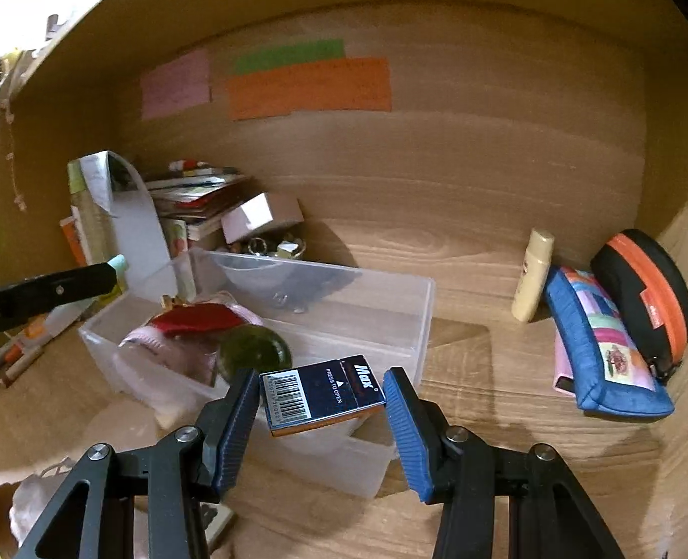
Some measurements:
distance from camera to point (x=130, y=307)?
approx. 23.1 cm

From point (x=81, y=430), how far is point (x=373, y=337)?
approx. 29.3 cm

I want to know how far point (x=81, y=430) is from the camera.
approx. 17.3 cm

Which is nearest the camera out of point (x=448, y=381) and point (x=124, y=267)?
point (x=124, y=267)

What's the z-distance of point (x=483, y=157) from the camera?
approx. 28.8 cm

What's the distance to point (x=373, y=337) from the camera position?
approx. 29.0 cm

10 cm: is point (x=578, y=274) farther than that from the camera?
yep

